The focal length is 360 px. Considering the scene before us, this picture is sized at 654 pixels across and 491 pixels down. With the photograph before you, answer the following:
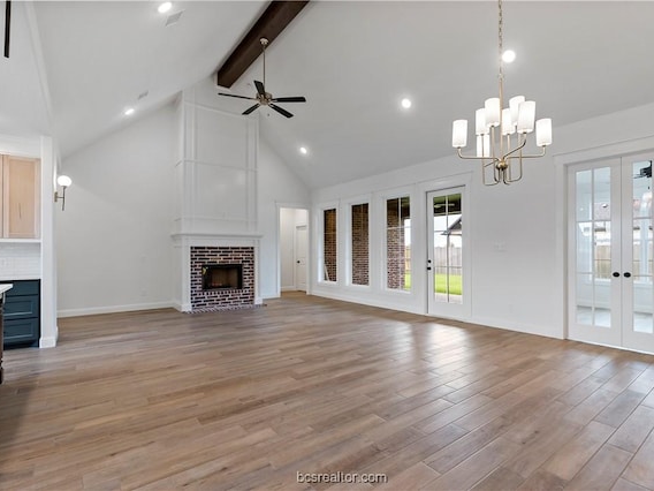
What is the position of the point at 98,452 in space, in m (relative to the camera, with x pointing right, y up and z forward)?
(-1.38, -1.26, 2.24)

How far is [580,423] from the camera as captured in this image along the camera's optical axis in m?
2.44

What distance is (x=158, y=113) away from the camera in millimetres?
7563

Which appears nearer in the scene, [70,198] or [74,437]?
[74,437]

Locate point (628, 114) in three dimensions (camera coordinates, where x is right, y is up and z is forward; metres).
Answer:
(3.56, 1.54, 4.09)

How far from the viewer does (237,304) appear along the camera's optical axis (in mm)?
7705

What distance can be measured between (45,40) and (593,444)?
4.99m

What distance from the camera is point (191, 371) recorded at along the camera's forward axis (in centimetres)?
363

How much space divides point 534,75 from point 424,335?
357cm

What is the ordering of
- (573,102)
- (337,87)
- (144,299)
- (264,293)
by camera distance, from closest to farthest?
(573,102), (337,87), (144,299), (264,293)

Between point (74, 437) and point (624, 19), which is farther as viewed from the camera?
point (624, 19)

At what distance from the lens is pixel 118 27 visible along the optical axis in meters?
3.40

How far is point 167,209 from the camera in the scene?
25.2ft

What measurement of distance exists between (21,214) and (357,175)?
574 centimetres

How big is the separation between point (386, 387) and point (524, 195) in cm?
363

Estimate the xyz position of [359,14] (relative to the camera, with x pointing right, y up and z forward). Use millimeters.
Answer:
(427, 2961, 4592)

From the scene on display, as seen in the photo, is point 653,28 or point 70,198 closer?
point 653,28

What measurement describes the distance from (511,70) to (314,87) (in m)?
3.22

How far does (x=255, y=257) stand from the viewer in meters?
7.94

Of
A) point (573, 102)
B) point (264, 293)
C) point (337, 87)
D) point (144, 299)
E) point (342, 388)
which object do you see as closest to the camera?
point (342, 388)

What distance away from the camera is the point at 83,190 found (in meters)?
6.93

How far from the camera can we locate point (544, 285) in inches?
191

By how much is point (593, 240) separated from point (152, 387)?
5.29 m
